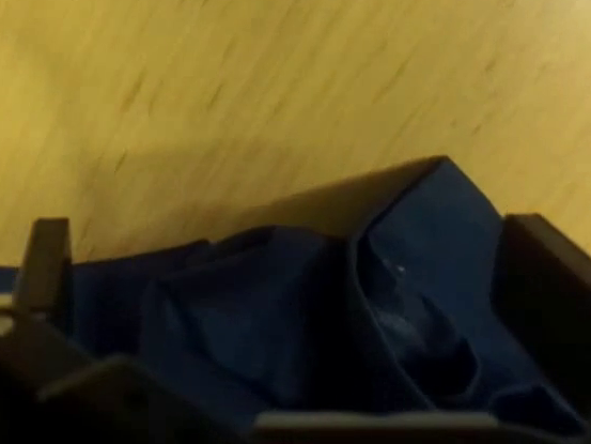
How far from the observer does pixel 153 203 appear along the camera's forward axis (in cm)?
26.2

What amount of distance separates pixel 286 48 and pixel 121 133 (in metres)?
0.061

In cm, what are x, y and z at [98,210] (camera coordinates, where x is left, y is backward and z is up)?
(6.7, -26.3, 0.4)

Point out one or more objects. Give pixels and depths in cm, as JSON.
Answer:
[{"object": "cloth", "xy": [254, 303], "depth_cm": 24.2}]

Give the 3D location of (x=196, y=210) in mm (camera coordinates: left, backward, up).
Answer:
(33, -262, 4)

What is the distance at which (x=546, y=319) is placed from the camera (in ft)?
0.509

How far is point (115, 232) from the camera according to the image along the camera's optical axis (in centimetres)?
26.6

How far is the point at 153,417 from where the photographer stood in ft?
0.289

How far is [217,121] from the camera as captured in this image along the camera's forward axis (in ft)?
0.829

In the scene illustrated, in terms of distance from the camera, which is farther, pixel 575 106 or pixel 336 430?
pixel 575 106

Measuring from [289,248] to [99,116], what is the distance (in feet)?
0.252

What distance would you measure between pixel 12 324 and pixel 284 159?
155mm

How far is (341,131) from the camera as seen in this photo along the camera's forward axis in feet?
0.830

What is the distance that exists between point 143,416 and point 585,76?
199 millimetres

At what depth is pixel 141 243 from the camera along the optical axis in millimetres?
267

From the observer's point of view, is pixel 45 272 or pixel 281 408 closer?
pixel 45 272

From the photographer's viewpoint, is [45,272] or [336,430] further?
[45,272]

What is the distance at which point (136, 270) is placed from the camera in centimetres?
25.8
